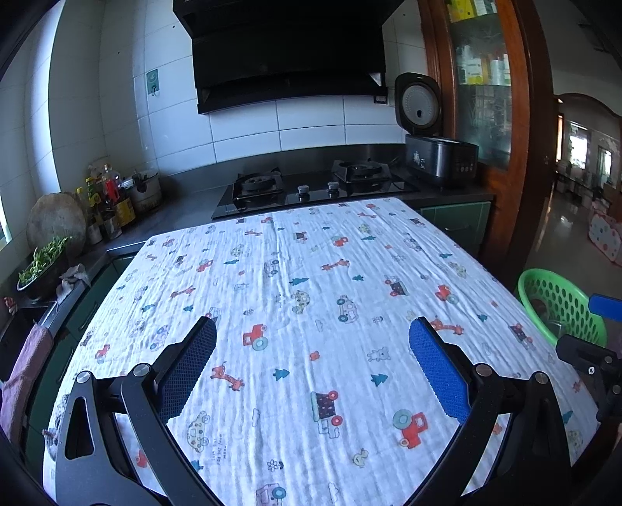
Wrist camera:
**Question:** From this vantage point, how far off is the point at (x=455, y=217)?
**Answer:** Around 80.1 centimeters.

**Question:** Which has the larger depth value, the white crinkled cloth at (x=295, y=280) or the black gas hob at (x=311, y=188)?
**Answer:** The black gas hob.

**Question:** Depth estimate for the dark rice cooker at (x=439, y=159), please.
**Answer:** Around 76.2 centimeters.

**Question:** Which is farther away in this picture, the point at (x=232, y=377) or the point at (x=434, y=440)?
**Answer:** The point at (x=232, y=377).

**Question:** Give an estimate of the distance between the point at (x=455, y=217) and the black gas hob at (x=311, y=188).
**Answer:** Around 57.1 centimeters.

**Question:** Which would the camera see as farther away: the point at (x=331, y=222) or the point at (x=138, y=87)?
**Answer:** The point at (x=138, y=87).

